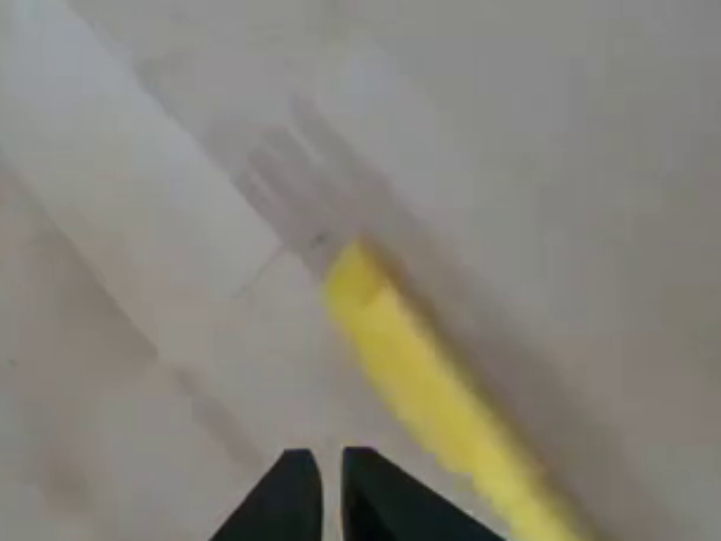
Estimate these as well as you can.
Work out how far the yellow highlighter near x=438, y=407 is from the camera's viewpoint.
16.4 cm

Tell me how far into the scene the surface at x=43, y=282 sits, measured from the camera.
20.8 cm

How far from the camera would you say the surface at x=275, y=287 is?
17.9 cm

Quick one: depth of the surface at x=72, y=450?
20.5 cm

Tell me how far into the scene the surface at x=639, y=480 sits, measured from the camera.
14.9 cm

i need the depth for the surface at x=433, y=140
16.4 cm

